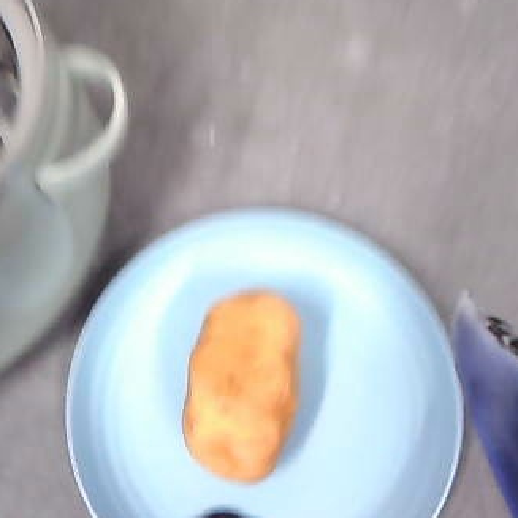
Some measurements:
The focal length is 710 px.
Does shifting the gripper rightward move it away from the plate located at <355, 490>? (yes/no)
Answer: No
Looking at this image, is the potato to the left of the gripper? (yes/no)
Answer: No
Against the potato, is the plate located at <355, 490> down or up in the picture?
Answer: Down
